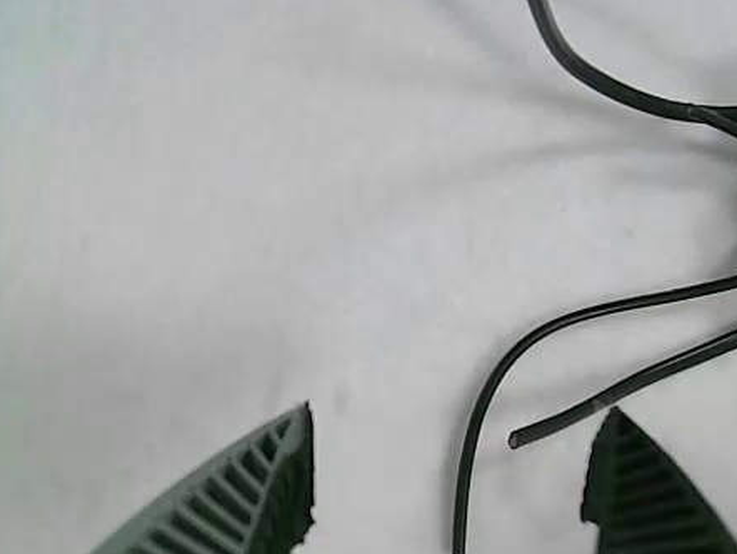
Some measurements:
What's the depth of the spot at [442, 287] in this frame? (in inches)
It's 8 in away.
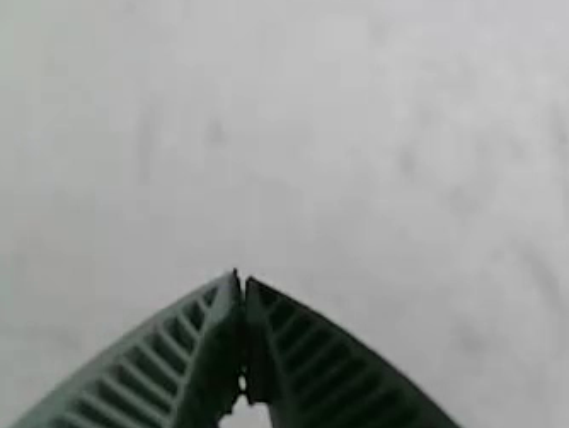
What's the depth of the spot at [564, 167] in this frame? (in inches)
It's 7 in away.
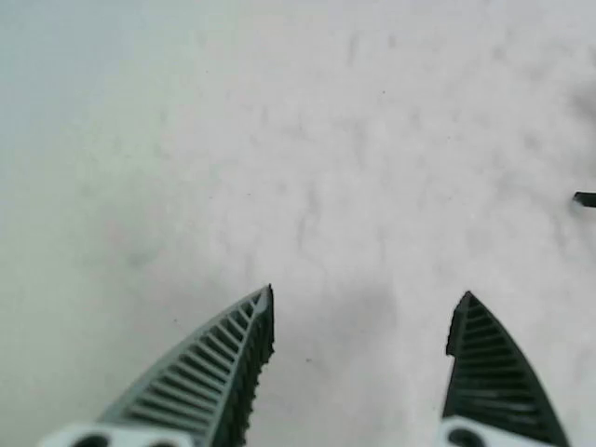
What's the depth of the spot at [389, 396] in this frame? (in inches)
It's 5 in away.
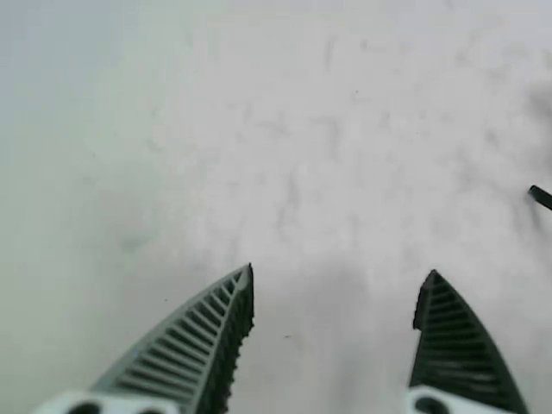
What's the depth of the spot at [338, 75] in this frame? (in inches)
It's 7 in away.
